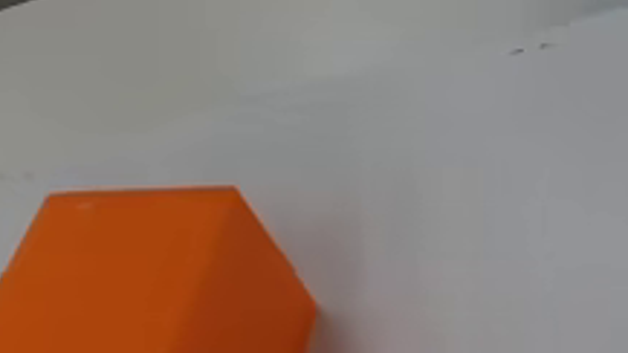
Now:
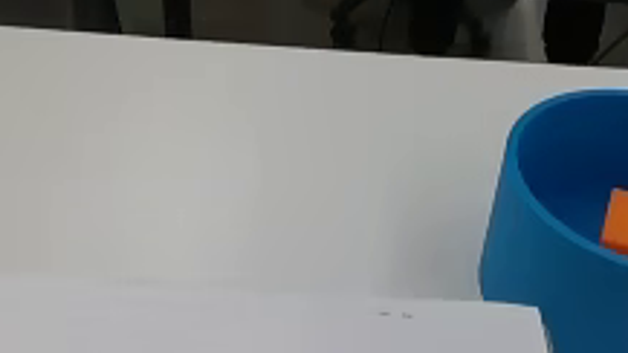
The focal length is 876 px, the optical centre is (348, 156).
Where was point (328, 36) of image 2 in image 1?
out of view
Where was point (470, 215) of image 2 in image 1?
out of view
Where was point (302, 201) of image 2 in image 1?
[436, 30]
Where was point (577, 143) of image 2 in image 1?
out of view
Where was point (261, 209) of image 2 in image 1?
[396, 54]
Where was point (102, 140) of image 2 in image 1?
[221, 45]
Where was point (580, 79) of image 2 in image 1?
out of view
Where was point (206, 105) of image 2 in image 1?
out of view
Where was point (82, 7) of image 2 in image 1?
out of view
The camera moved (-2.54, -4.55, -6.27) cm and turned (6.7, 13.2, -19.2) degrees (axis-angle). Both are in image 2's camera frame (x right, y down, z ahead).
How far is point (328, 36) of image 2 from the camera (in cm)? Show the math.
In image 1: out of view, so can't triangulate
Estimated depth ≈ 258.2 cm
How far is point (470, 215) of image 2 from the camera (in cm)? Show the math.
In image 1: out of view, so can't triangulate
Estimated depth ≈ 61.7 cm
